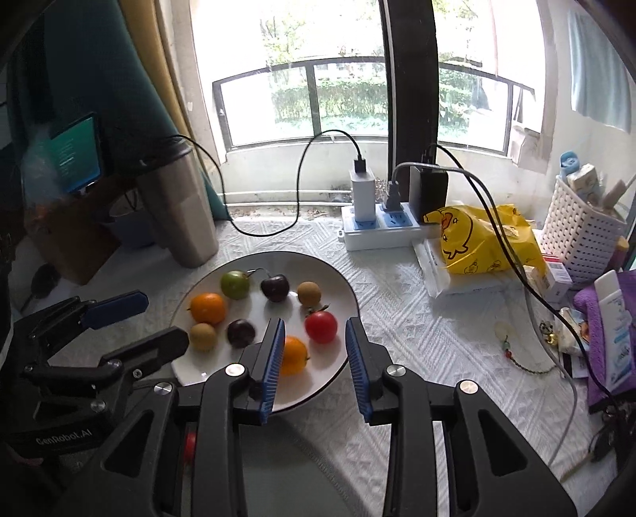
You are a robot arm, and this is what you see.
<question>depth from camera for the white cloth at pixel (417,317)</question>
<answer>214 mm</answer>
<question>Okay, the red tomato at pixel (322,327) versus the white plate at pixel (338,286): which one's closer to the camera?</question>
<answer>The red tomato</answer>
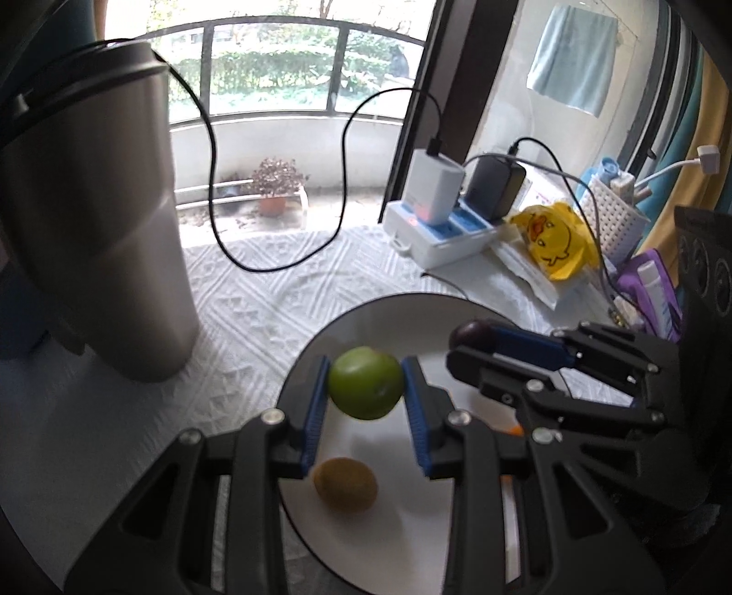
<question>depth from camera for the spot at pixel (494,321)</question>
<answer>143 mm</answer>
<question>Okay, the round green fruit at pixel (366,388) versus the white plate at pixel (389,321): which one's closer to the camera?</question>
<answer>The round green fruit</answer>
